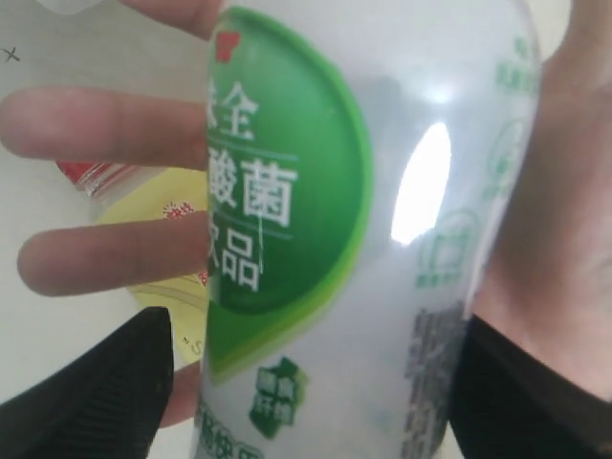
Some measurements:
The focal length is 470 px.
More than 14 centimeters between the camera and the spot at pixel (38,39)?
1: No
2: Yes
2
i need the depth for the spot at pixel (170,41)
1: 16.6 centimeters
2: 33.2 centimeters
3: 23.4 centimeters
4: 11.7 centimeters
3
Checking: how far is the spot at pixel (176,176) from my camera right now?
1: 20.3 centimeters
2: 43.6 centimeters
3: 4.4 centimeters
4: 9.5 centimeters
1
